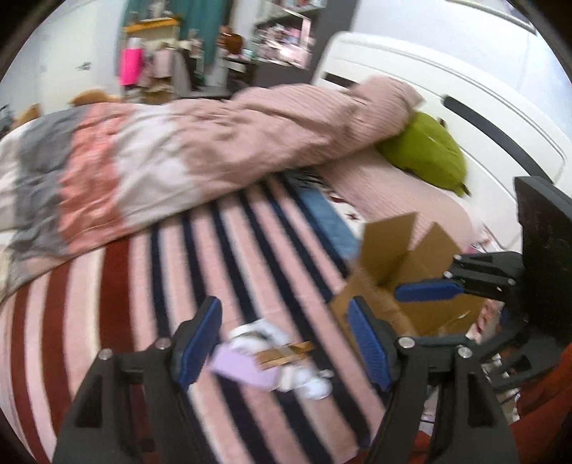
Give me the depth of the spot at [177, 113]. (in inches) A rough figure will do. Close to 17 in.
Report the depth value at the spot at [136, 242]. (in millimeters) 354 mm, roughly.
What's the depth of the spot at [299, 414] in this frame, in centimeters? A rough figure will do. Around 23 cm.
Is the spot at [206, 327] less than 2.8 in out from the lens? no
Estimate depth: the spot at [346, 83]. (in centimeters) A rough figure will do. Estimated at 92 cm.
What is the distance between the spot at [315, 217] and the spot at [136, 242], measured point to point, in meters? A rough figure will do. Around 0.39 m, point to point.
